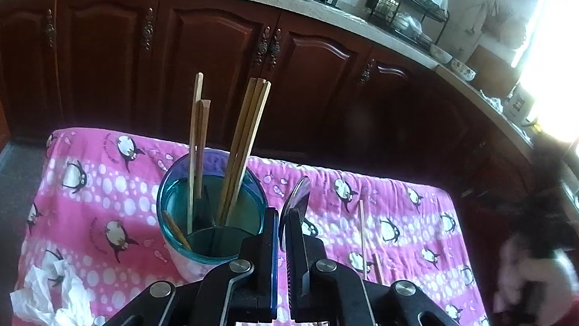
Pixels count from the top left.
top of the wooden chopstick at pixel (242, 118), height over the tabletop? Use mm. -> 211
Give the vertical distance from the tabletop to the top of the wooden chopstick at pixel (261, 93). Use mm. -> 220
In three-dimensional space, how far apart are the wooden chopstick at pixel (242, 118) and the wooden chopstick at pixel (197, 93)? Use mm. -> 55
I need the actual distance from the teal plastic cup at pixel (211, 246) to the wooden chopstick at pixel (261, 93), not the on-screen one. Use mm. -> 175
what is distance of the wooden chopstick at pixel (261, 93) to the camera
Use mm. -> 259
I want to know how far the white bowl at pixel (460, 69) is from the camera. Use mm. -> 1064
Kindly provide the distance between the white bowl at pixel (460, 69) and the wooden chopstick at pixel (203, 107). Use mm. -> 1394
